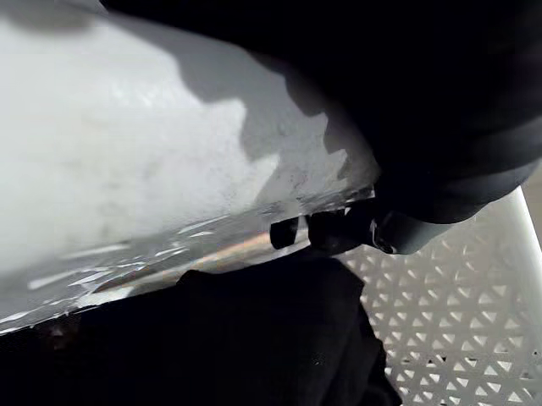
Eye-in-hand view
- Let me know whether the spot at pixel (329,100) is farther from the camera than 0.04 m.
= Yes
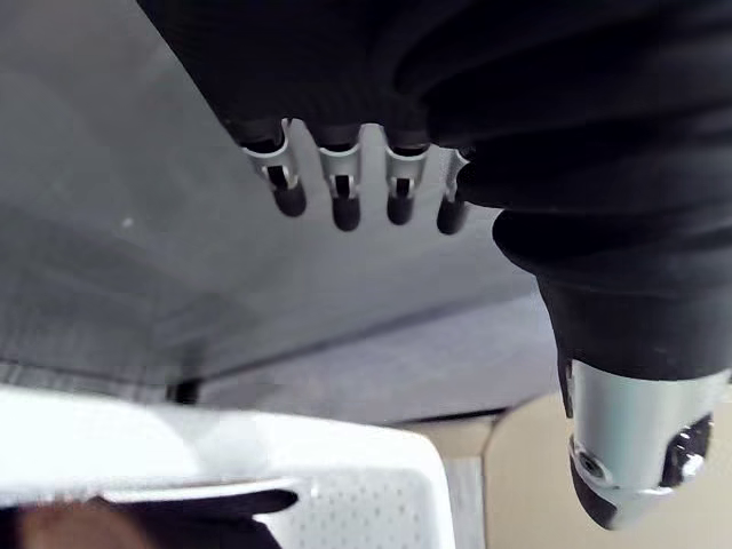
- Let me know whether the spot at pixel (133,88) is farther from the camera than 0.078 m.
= Yes
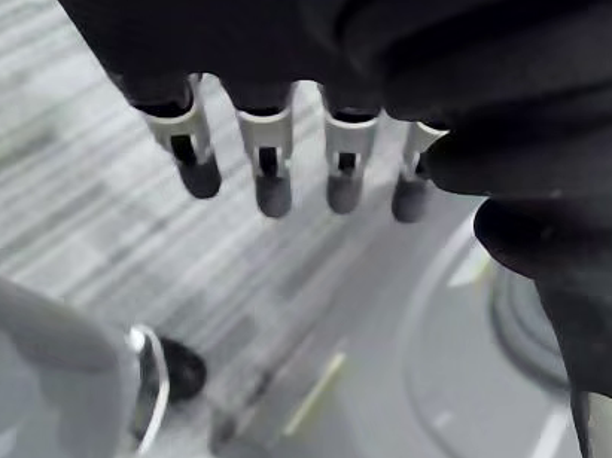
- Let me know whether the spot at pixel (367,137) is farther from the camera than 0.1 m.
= Yes
